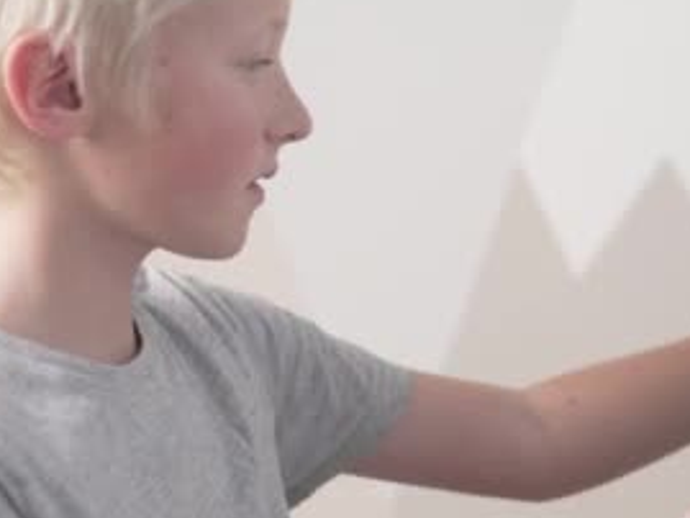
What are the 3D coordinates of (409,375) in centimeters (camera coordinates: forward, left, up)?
(116, -4, -8)

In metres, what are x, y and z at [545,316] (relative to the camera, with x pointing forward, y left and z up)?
(1.70, -0.20, -0.06)

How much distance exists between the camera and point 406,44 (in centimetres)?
175

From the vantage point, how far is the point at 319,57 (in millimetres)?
1797

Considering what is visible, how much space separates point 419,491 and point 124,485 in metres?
0.92

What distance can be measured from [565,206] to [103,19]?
84cm

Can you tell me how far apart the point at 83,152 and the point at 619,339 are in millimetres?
835

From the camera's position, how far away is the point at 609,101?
64.6 inches

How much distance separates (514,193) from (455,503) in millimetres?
339

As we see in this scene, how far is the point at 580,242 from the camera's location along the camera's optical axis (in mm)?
1673

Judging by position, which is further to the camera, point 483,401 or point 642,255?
point 642,255

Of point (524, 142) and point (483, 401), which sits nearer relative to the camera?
point (483, 401)

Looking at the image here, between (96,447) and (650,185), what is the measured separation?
34.0 inches

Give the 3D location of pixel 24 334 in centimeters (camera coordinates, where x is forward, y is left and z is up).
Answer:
(92, 17, -4)

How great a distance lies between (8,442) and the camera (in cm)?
85

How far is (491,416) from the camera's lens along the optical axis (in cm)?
115

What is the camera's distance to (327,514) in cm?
185

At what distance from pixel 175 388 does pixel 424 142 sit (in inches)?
31.5

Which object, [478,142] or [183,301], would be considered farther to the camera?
[478,142]

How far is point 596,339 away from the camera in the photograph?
1672 millimetres

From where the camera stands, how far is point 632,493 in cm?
167
